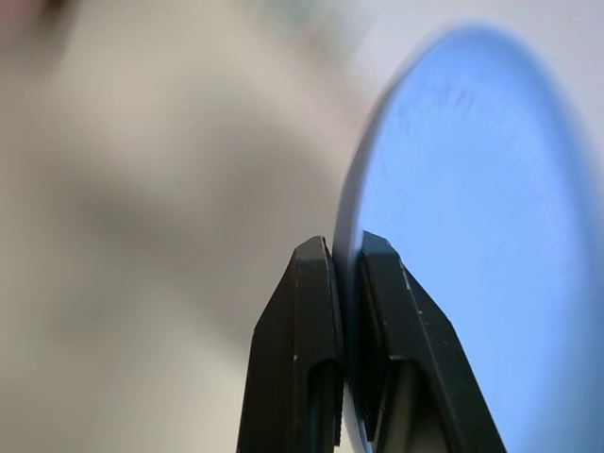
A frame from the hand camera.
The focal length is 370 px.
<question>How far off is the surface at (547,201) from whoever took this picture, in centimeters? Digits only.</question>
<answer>18.9</answer>
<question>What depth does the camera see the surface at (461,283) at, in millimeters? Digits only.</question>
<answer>144</answer>
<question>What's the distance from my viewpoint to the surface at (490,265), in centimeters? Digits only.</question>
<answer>15.9</answer>
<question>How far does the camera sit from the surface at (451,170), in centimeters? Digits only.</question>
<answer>14.4</answer>
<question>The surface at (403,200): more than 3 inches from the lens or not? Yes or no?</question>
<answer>yes</answer>
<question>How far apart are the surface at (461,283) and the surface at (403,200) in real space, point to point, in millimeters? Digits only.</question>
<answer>46</answer>
